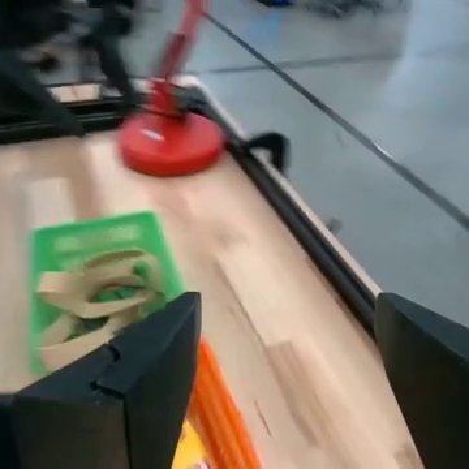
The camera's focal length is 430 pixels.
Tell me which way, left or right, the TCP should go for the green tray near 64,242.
left
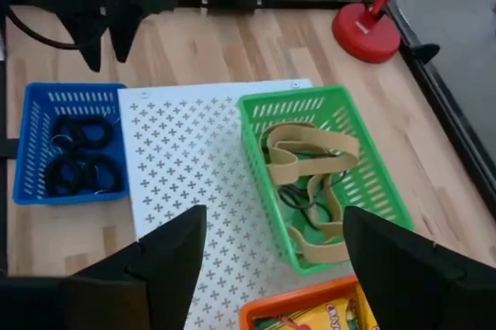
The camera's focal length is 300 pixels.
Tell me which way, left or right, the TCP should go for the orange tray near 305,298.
right
